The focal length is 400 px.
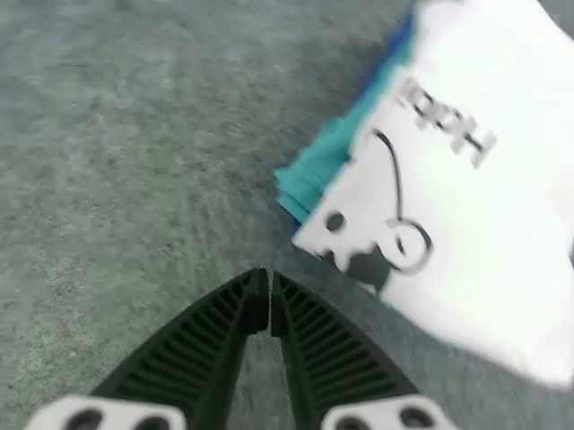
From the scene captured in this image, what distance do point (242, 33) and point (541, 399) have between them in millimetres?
316

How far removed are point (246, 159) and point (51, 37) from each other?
0.133 meters

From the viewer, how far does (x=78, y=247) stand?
9.08 inches

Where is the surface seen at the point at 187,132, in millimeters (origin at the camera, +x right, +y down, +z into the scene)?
(-66, -51, 248)

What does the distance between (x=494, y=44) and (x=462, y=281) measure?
122mm

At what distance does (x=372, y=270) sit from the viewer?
0.637 ft

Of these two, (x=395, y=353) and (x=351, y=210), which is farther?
(x=395, y=353)

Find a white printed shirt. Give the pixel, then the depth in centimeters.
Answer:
(466,198), 20.5 centimeters

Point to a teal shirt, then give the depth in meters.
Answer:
(314, 179), 0.218 meters

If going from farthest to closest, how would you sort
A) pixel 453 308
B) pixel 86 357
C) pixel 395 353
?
1. pixel 395 353
2. pixel 86 357
3. pixel 453 308

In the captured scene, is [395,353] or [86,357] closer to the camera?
[86,357]

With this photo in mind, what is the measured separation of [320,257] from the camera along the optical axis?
0.199 m

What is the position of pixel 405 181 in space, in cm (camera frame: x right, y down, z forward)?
(5.6, -1.7, 20.6)

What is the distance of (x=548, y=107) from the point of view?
21.0 centimetres

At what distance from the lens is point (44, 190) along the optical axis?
0.756 ft

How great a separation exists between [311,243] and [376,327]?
0.093 meters

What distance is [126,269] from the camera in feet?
0.767

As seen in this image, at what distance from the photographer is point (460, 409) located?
10.20 inches

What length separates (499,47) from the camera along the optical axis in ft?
0.681
